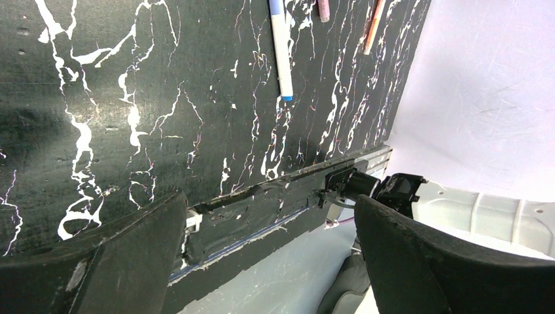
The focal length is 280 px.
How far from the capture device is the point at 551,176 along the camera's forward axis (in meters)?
0.606

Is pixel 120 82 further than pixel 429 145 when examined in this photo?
No

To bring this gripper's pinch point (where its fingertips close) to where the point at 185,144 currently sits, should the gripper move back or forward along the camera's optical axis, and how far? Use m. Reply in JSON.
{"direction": "forward", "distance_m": 0.092}

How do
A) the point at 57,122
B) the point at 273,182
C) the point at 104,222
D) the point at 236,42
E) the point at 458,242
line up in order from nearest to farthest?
the point at 458,242
the point at 57,122
the point at 104,222
the point at 236,42
the point at 273,182

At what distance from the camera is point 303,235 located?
51.7 centimetres

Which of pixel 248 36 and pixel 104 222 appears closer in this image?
pixel 104 222

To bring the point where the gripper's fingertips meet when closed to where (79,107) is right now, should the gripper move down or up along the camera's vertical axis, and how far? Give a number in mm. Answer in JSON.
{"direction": "up", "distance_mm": 50}

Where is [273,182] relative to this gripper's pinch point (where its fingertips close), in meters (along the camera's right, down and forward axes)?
(0.004, 0.011, 0.230)

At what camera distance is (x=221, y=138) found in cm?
27.3

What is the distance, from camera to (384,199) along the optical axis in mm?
510

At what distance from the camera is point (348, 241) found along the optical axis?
2.588 ft

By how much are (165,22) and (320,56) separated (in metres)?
0.217

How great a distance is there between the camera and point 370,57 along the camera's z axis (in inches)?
19.07

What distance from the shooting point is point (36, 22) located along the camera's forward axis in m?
0.142

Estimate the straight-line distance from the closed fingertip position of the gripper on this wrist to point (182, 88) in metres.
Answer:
0.124

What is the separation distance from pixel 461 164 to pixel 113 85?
77.9cm

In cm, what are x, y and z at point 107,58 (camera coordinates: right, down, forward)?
(-10.1, -6.2, 17.2)

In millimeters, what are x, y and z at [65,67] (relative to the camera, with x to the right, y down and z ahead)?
(-116, -52, 157)

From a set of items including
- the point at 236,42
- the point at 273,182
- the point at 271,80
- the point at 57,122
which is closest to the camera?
the point at 57,122

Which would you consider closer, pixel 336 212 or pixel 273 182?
pixel 273 182

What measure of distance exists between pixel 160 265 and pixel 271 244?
32.9cm

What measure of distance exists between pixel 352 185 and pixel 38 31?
0.509 m

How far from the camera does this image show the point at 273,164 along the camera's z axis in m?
0.361

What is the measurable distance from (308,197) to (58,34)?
400 mm

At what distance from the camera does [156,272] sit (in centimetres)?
11.0

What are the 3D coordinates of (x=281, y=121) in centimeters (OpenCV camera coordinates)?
(1.1, -4.6, 34.2)

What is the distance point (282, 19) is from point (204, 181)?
17.5 cm
